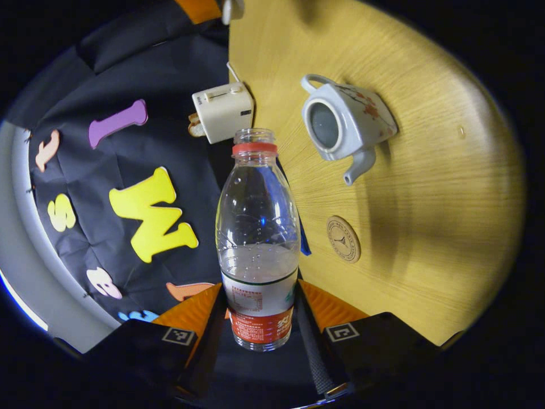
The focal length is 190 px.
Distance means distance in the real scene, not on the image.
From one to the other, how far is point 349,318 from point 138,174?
2.326ft

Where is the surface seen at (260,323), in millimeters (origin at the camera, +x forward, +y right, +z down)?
(107, -7, 99)

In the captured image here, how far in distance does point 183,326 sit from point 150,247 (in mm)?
630

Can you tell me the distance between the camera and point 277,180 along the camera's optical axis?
11.3cm

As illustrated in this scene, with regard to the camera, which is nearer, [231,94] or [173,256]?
[231,94]

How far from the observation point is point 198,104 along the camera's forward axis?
0.342 meters

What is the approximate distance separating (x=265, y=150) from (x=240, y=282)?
97 mm

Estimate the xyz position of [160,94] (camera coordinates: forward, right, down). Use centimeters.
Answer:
(51.0, -45.1, -52.5)

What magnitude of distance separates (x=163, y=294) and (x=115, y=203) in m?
0.483

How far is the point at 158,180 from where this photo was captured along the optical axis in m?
0.529

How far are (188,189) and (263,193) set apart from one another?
52.8 cm

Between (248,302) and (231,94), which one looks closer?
(248,302)

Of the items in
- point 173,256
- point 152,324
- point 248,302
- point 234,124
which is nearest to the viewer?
point 152,324

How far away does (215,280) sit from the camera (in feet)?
1.992

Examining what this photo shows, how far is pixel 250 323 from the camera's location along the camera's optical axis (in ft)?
0.353

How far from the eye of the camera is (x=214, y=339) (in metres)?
0.073

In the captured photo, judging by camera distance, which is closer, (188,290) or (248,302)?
(248,302)

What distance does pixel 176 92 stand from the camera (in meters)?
0.534

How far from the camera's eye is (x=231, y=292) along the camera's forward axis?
109 millimetres

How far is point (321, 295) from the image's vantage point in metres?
0.112

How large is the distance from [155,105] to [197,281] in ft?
2.695

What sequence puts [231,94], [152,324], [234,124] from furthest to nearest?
[234,124] → [231,94] → [152,324]

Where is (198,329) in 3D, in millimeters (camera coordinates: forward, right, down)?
(70, -38, 77)
